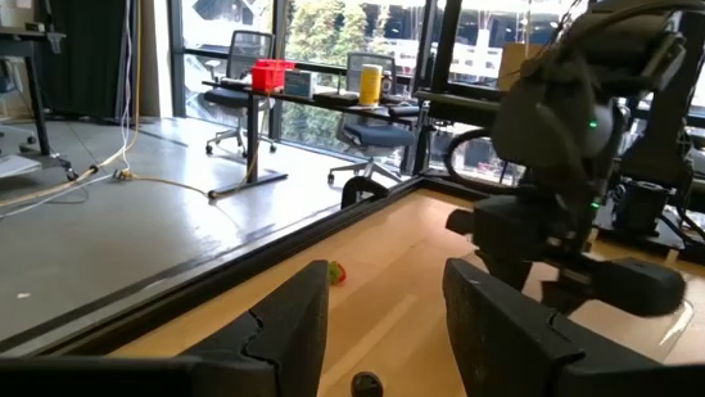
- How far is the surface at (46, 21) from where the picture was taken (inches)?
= 94.6
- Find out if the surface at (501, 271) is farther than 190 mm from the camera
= Yes
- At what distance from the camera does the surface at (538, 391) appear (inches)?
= 2.4
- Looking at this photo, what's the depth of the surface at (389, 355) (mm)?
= 344
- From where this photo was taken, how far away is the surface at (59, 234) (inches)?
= 81.2
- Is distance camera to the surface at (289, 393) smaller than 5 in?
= Yes
